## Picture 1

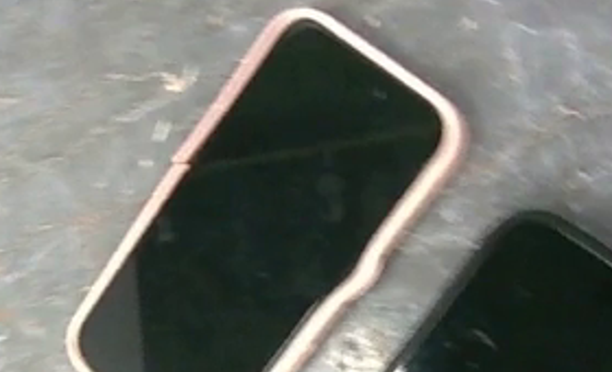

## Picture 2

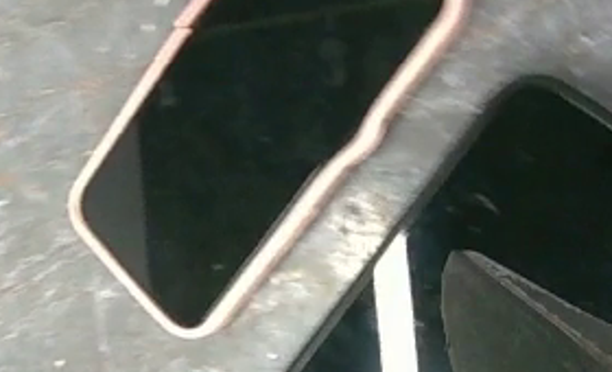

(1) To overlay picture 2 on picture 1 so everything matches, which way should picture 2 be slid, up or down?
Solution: Down
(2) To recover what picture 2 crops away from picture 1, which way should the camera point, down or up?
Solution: Up
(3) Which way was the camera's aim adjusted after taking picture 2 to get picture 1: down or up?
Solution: Up
